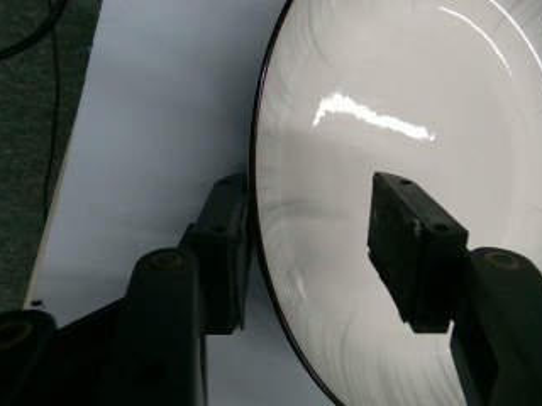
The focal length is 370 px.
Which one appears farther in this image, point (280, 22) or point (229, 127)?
point (229, 127)

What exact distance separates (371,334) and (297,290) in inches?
1.45

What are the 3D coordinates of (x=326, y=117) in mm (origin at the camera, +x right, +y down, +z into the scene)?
(19, -29, 125)

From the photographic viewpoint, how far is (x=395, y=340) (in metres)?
0.138

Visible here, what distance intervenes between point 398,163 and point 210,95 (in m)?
0.074

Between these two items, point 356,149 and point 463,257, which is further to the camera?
point 356,149

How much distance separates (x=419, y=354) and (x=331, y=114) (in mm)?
99

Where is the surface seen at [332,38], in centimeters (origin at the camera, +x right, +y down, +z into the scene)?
(2.0, -5.4, 11.9)

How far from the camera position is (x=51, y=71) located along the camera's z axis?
2.140 feet

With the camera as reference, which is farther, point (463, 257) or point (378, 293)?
point (378, 293)

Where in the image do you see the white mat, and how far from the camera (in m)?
(158, 127), 0.109 m

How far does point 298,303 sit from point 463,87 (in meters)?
0.111

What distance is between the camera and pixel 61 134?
664mm

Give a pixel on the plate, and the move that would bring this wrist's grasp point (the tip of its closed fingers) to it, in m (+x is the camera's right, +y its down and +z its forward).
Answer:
[471, 144], offset (0.071, -0.033, 0.040)

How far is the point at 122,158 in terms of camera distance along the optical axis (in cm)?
10.6

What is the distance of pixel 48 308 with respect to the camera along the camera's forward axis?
0.101m

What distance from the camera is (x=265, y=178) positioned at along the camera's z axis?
11.8 centimetres

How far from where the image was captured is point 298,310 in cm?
11.9

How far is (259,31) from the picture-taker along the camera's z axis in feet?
0.388
